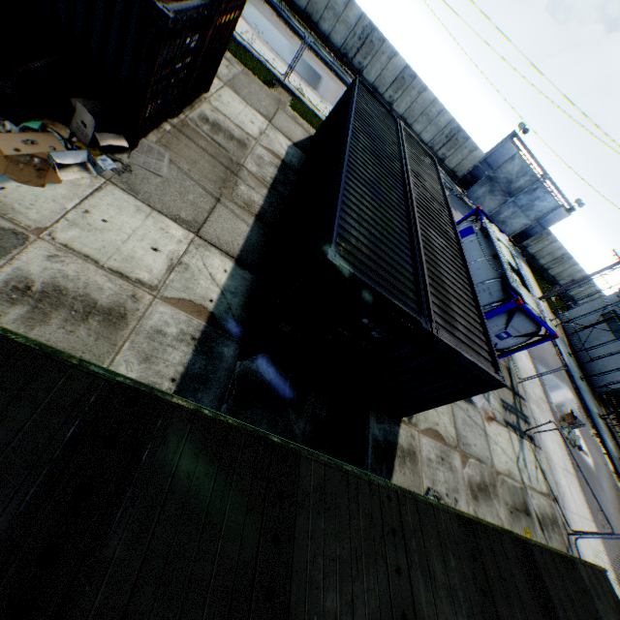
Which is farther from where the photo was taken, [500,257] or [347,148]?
[500,257]

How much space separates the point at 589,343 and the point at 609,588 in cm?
3126

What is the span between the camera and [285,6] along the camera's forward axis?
925 inches

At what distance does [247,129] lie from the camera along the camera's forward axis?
1141cm

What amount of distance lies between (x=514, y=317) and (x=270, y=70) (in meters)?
16.1

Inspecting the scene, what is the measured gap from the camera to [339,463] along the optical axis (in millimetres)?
2629

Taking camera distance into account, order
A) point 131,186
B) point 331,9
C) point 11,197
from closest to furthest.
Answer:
point 11,197, point 131,186, point 331,9

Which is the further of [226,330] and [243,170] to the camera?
[243,170]

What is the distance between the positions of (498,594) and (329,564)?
2072 mm

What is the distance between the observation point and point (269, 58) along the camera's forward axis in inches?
642

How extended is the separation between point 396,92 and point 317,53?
25.5 feet

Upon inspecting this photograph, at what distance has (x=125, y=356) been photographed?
529cm

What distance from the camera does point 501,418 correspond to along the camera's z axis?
1280 centimetres

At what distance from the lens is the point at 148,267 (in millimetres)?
6336

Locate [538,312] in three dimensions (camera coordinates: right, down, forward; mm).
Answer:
(9418, 100, 12797)

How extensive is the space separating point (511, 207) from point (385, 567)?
127 ft

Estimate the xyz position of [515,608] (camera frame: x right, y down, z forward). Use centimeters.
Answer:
(195, 284, 294)

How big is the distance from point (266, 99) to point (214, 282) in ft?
35.6

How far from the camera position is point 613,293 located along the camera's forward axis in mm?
26078

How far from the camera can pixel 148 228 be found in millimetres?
6789

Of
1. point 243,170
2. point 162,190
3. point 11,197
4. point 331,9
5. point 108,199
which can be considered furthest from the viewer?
point 331,9

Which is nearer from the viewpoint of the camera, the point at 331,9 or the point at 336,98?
the point at 336,98

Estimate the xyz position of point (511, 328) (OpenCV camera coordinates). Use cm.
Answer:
(819, 77, 1263)
